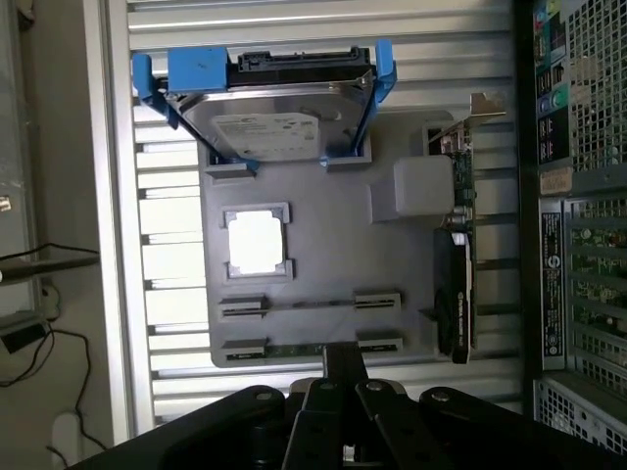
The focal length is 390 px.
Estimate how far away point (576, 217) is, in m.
0.30
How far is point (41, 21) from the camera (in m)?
1.17
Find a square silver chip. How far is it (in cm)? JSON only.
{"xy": [257, 243], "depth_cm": 31.2}
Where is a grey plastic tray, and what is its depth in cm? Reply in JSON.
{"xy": [324, 245], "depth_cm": 32.4}
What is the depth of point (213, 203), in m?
0.32
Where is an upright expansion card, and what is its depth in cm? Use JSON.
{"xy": [455, 294], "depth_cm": 25.6}
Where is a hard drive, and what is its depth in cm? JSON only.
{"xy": [270, 127], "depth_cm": 22.6}
